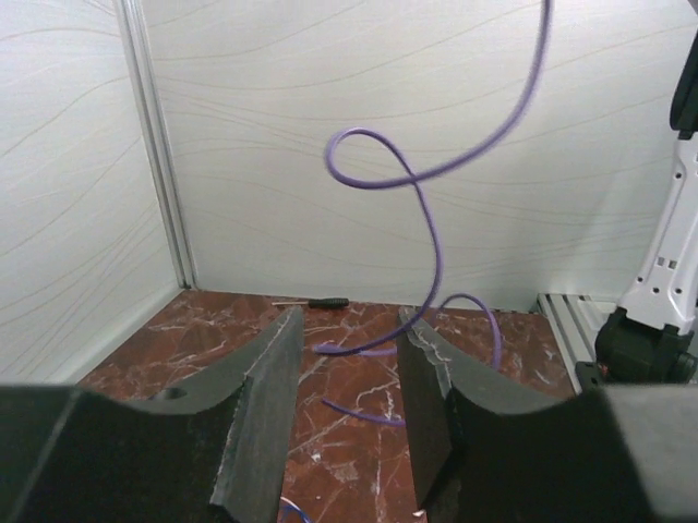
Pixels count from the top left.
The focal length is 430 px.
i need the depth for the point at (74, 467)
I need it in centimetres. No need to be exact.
I'd estimate 3 centimetres.
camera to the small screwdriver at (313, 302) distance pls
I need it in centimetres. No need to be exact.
Looks like 78 centimetres.
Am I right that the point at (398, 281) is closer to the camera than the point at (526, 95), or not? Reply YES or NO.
NO.
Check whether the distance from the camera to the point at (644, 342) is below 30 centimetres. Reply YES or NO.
NO.
